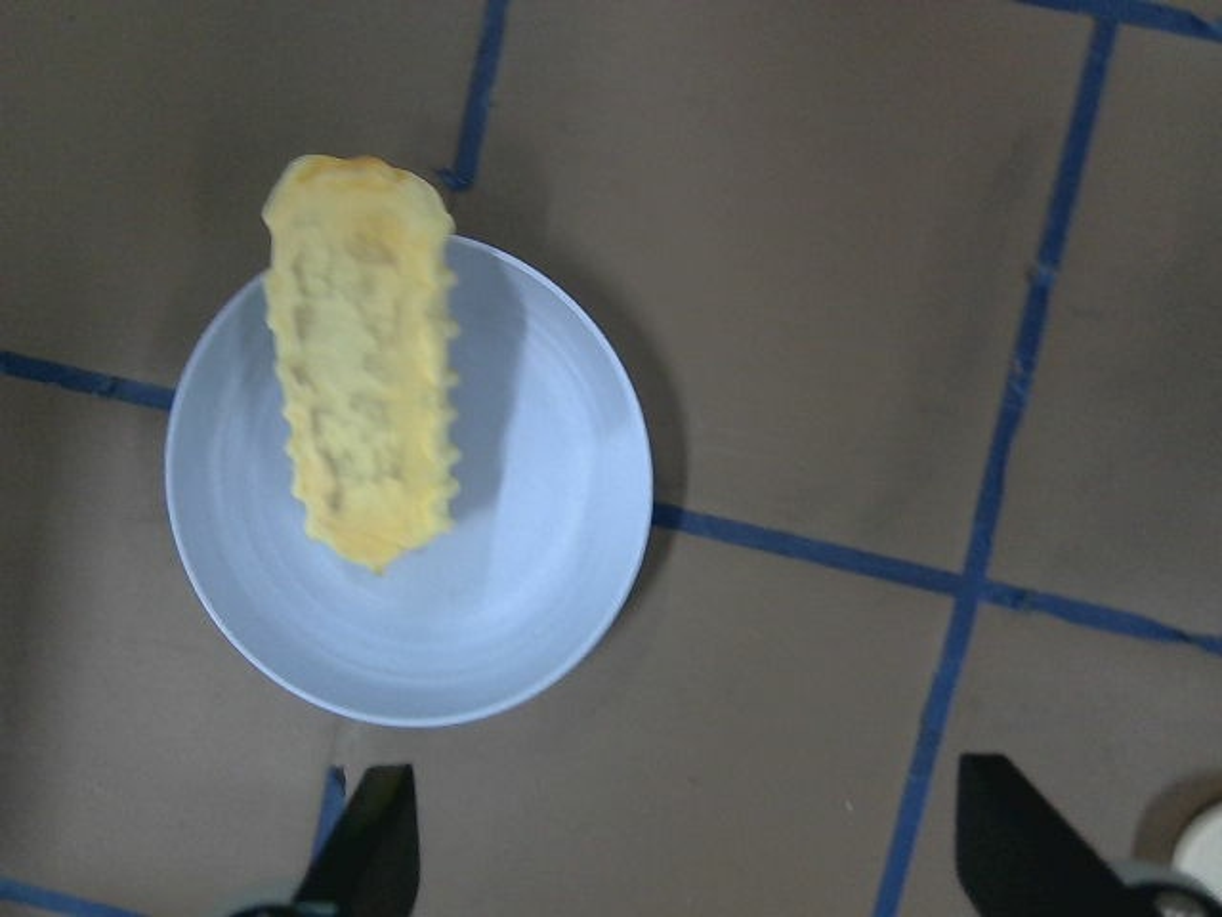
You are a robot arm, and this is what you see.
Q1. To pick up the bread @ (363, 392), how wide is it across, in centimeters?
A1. 6.3 cm

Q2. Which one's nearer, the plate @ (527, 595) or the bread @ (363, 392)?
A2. the bread

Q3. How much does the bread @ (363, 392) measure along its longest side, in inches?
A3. 6.0 in

